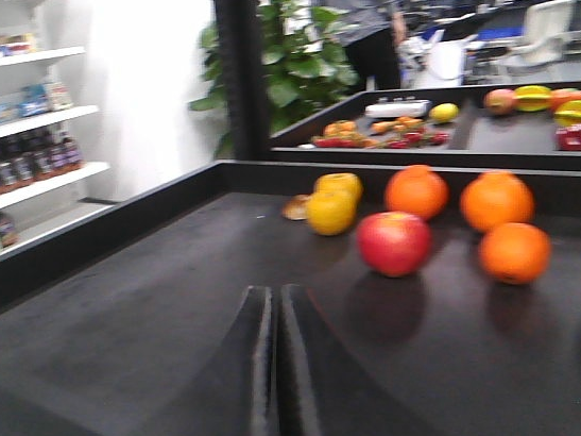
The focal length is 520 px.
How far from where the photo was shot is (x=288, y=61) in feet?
8.216

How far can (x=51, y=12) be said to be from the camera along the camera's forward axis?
2.736m

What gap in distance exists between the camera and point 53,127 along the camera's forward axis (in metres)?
2.657

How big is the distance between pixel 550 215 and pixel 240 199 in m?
0.592

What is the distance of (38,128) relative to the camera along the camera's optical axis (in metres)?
2.564

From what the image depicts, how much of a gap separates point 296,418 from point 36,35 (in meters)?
3.073

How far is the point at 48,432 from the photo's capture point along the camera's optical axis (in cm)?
46.8

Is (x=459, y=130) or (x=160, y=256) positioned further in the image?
(x=459, y=130)

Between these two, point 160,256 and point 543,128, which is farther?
point 543,128

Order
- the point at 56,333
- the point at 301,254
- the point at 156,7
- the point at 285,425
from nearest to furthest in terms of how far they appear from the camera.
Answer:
the point at 285,425 < the point at 56,333 < the point at 301,254 < the point at 156,7

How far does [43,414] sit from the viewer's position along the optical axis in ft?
1.506

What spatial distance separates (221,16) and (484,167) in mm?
609

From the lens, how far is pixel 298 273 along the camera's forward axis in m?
0.780

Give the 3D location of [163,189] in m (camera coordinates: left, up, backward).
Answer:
(0.253, 0.056, -1.034)

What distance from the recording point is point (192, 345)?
0.636m

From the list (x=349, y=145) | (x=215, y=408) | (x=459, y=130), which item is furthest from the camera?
(x=349, y=145)

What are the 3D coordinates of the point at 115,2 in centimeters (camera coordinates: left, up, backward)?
(84.8, 104.2, -248.4)

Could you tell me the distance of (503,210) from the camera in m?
0.786

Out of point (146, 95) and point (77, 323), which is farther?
point (146, 95)

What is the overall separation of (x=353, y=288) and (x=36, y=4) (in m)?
2.589

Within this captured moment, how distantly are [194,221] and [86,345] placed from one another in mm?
410

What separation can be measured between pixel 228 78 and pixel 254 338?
3.587 ft

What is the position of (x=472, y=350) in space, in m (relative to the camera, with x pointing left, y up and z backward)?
(-0.192, -0.140, -0.574)
